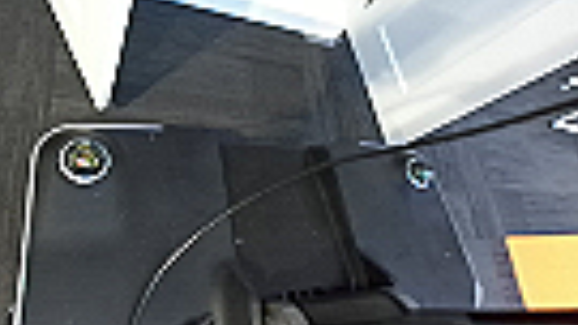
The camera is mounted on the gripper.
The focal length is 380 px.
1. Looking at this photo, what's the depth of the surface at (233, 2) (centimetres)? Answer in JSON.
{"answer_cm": 96.5}
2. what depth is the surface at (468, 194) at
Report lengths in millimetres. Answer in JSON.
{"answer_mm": 1248}
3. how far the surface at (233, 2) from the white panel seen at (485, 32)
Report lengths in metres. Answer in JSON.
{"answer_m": 0.575}
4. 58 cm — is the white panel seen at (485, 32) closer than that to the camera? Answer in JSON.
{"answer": false}
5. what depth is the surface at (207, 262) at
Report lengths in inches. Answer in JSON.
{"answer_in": 17.8}
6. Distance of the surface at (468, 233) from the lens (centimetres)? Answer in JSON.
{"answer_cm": 118.8}
